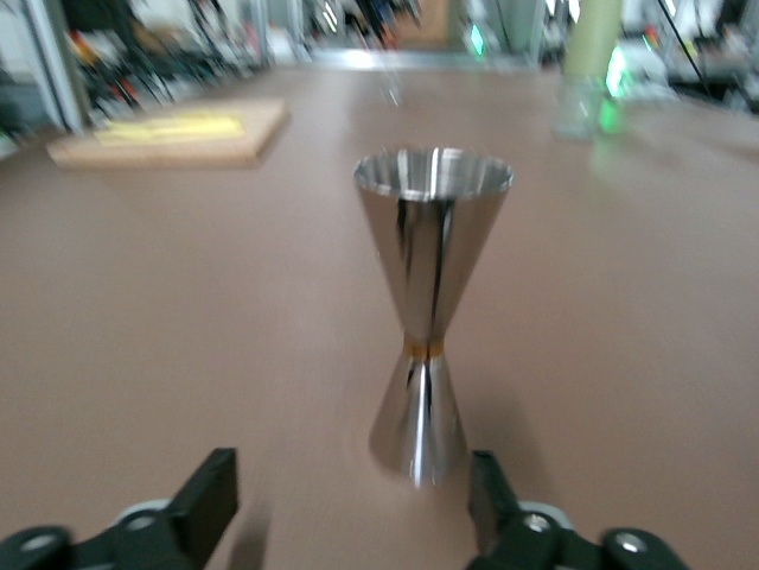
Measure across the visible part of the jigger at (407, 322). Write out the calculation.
True size ≈ 12.2 cm
Edges: (384, 465), (437, 148)
Apparent size = sqrt((437 - 384)^2 + (465 - 148)^2) = 321 px
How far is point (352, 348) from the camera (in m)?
0.25
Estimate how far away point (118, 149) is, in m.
0.56
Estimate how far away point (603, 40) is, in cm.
63.4
